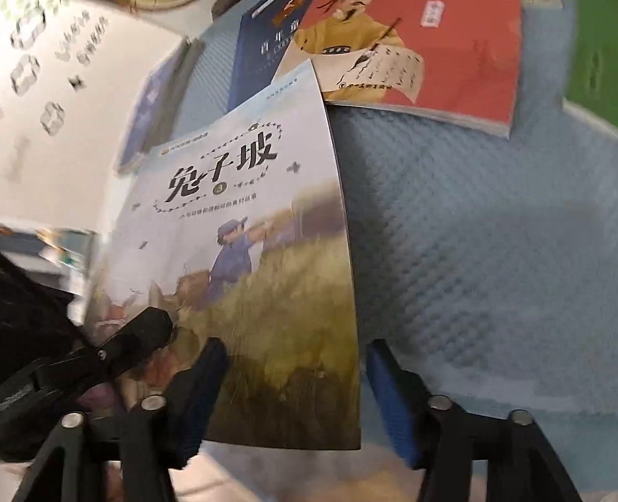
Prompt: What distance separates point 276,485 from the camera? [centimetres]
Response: Approximately 14.6 centimetres.

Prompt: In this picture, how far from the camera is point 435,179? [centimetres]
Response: About 12.1 centimetres.

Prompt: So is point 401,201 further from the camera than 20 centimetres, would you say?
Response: No.

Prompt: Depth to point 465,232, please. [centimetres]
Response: Its depth is about 10.8 centimetres.

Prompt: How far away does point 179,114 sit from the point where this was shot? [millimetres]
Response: I'd estimate 342 millimetres.

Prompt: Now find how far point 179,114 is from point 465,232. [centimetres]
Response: That's roughly 38.0 centimetres.

